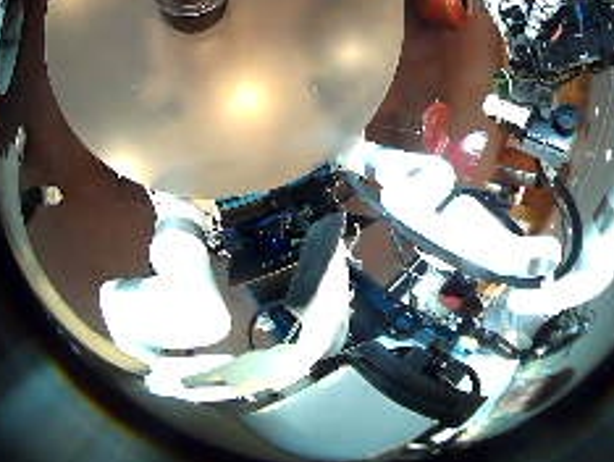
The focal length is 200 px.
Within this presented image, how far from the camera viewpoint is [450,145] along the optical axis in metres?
1.262

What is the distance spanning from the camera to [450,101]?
177.0 cm

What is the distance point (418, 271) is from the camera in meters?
3.178

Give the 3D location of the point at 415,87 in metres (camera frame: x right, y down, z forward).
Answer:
(1.060, -1.250, 1.368)

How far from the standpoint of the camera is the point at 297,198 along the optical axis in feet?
1.872

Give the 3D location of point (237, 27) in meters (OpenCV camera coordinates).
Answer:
(-0.142, -0.304, 0.205)

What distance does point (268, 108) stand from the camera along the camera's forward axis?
323 millimetres

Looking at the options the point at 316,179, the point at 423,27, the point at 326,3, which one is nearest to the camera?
the point at 326,3

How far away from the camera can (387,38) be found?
31.0cm

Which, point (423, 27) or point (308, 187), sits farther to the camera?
point (423, 27)

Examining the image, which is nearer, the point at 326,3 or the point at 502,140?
the point at 326,3

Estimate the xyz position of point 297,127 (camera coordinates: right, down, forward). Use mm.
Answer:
(-24, -201, 370)

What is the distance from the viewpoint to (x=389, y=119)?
1.434 meters

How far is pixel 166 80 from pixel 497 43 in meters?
6.167

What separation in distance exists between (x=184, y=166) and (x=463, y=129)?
3.602 meters

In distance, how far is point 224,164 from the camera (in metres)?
0.355

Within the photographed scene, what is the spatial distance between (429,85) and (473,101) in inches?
70.46

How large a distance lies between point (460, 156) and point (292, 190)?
134.1 centimetres

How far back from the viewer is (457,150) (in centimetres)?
117.4

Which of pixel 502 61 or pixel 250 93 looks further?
pixel 502 61

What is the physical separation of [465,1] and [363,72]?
199.7 centimetres

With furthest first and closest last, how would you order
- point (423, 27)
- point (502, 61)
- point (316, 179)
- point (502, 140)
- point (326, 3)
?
point (502, 140), point (502, 61), point (423, 27), point (316, 179), point (326, 3)

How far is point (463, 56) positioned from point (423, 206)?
3.139m
